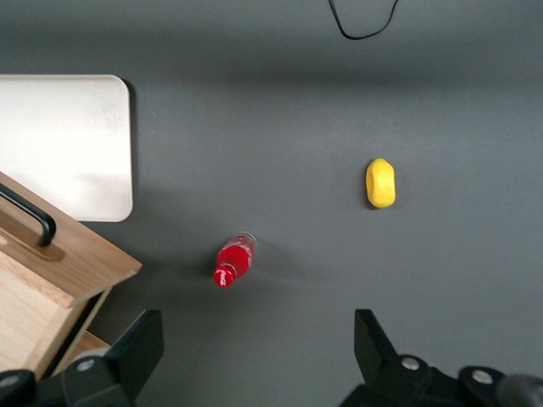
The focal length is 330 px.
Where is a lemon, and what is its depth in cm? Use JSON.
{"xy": [380, 182], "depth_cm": 54.9}
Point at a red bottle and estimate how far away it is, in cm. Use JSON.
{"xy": [234, 261], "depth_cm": 47.3}
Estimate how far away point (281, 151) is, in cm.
60.0
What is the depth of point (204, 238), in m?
0.62
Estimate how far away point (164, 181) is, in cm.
61.5
